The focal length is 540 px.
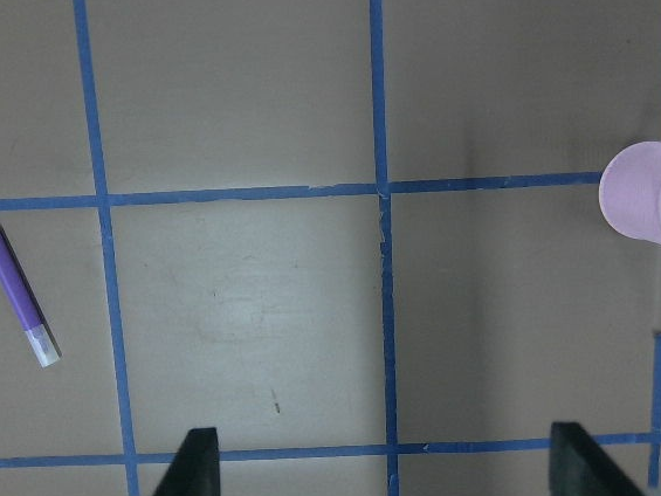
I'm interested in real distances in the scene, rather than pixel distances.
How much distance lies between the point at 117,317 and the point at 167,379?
0.071 metres

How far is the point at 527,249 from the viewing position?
1.526 ft

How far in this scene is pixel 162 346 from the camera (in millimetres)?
487

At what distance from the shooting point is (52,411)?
1.640 ft

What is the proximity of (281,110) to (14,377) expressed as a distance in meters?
0.340

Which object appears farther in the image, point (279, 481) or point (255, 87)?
point (279, 481)

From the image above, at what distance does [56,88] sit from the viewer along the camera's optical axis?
45.3 centimetres

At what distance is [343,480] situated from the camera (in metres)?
0.505

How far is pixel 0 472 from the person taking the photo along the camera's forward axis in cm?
51.2

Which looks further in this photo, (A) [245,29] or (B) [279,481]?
(B) [279,481]

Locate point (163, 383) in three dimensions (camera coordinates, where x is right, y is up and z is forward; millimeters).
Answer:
(-151, -122, 493)

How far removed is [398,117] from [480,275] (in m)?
0.153

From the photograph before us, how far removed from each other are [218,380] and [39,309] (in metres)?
0.170

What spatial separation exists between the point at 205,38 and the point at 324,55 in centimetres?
9.8

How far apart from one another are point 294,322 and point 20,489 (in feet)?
1.007

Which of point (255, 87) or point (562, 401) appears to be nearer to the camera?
point (255, 87)

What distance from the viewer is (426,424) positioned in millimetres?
494

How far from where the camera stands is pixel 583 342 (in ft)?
1.567

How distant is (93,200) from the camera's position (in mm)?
467

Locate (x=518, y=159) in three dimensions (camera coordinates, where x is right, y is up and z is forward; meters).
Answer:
(0.158, 0.074, 0.453)

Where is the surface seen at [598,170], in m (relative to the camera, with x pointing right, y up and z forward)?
(0.225, 0.066, 0.452)
